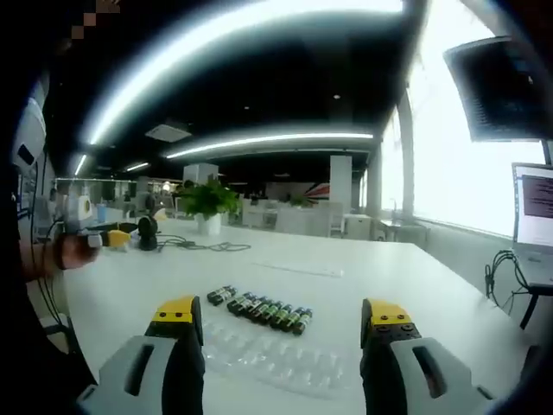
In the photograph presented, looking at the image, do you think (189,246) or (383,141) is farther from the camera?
(383,141)

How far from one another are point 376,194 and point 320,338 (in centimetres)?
446.7

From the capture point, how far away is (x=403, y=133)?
2.104 metres

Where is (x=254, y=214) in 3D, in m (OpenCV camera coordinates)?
(-0.807, 0.045, 4.753)

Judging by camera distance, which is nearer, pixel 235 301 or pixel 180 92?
pixel 235 301

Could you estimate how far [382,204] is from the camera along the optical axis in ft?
11.703

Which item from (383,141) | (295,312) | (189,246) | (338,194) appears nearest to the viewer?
(295,312)

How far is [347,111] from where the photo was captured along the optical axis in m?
3.004

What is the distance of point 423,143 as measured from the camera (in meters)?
1.457

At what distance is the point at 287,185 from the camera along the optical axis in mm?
5399

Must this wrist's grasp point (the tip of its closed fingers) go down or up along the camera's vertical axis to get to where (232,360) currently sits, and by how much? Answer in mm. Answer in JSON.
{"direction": "down", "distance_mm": 145}

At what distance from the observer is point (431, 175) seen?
1.334 m

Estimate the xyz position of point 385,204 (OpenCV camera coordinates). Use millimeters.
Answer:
(2035, -176, 3312)

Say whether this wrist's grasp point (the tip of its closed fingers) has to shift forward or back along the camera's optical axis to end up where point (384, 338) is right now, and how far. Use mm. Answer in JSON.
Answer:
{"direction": "back", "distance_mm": 68}

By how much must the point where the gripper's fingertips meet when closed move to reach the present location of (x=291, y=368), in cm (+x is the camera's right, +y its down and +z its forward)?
(-0.3, 14.8, 4.7)

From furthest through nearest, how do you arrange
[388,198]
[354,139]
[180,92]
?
[354,139] > [388,198] > [180,92]

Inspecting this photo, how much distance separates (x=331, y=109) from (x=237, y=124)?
205.2 centimetres

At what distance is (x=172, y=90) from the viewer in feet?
6.864

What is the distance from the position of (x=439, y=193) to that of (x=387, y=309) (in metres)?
1.714

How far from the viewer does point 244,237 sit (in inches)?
40.84

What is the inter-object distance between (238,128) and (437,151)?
392.5 cm

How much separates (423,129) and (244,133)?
3836 mm

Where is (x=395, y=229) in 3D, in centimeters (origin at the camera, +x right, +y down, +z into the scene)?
(98.7, 14.7, 142.8)

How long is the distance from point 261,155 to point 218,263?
5.231 meters

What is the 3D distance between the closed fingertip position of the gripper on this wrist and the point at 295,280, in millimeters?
385

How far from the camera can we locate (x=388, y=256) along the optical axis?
0.712 meters

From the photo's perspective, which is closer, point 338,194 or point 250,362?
point 250,362
